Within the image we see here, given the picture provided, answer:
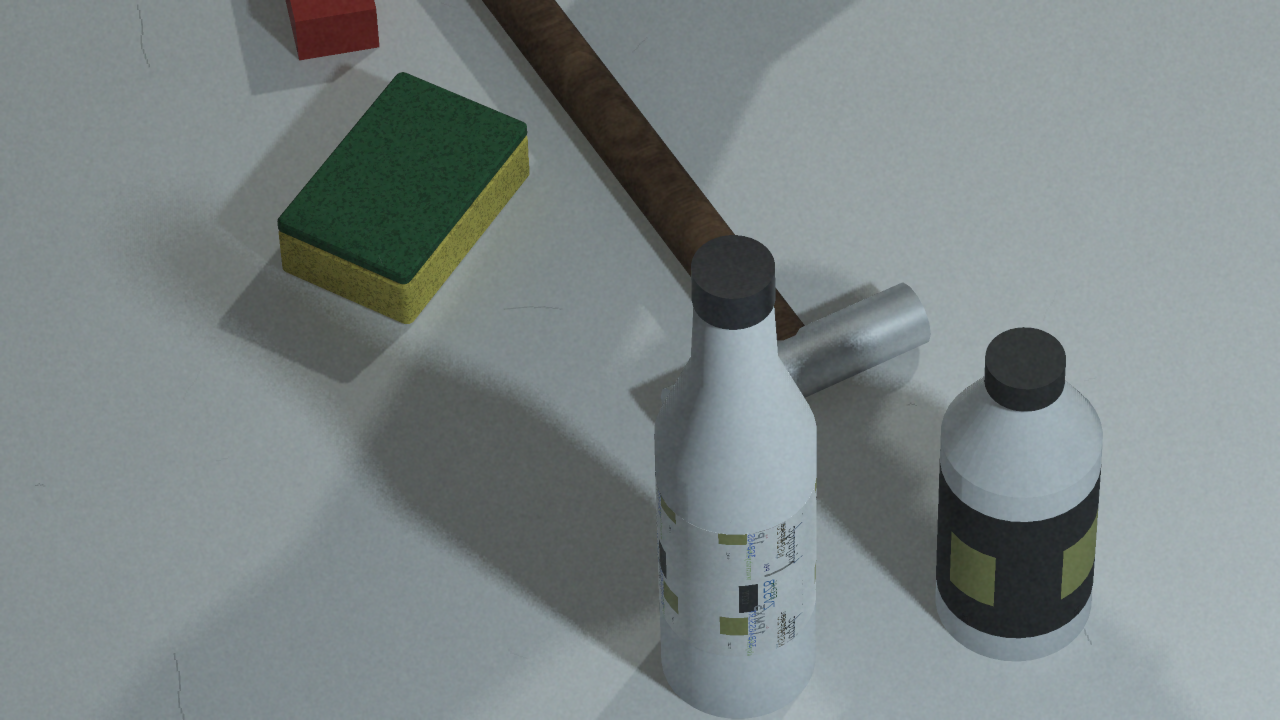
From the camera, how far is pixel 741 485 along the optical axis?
196.7 centimetres

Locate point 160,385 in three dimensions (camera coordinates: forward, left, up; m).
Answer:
(2.188, 0.194, -0.010)

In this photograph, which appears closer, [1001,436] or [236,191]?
[1001,436]

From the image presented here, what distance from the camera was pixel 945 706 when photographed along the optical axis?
2.076 m

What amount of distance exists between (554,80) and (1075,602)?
349 mm

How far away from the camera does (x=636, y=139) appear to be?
7.331ft

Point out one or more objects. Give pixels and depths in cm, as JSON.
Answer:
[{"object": "bottle", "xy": [736, 499], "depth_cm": 197.1}]

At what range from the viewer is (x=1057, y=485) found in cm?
201.2

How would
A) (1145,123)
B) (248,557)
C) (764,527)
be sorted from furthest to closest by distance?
(1145,123) → (248,557) → (764,527)

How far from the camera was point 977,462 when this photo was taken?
2013 mm

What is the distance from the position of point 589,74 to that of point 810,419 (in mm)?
321

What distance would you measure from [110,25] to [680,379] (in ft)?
1.482

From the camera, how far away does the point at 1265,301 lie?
7.230 feet

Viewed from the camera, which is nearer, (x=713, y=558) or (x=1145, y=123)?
(x=713, y=558)

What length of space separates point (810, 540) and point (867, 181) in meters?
0.274

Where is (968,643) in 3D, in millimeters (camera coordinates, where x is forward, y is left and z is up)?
(2091, -127, -110)

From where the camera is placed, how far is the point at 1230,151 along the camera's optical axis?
225.7 cm

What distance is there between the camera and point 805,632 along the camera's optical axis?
2.057 meters
